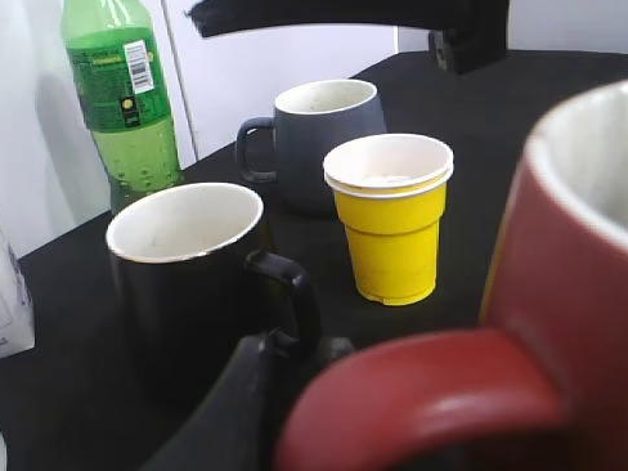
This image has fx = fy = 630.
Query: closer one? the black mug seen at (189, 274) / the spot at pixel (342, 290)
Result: The black mug seen at (189, 274) is nearer.
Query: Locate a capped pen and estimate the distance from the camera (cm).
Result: I'd need a view that shows the capped pen, and this one doesn't.
